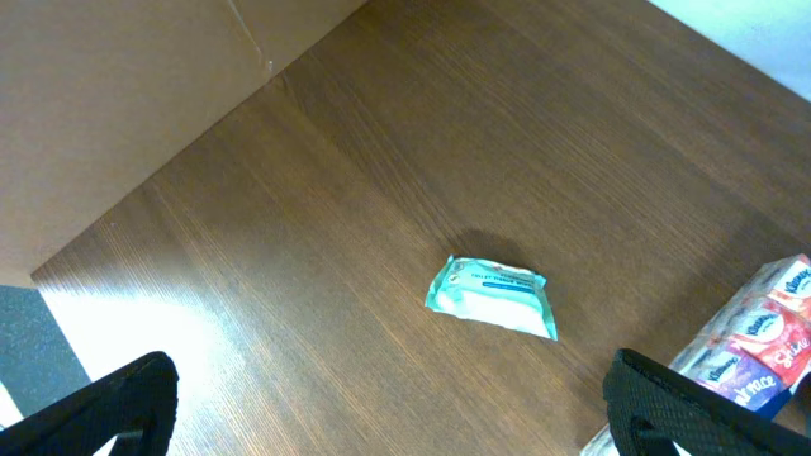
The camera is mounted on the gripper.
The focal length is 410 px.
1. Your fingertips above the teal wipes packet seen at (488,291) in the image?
no
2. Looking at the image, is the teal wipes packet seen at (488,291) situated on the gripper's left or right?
right
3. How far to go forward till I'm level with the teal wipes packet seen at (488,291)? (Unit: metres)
~0.254 metres
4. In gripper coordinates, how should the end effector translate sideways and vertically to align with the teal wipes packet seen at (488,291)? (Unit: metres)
right by 0.078 metres / down by 0.153 metres
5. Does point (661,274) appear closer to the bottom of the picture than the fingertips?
no
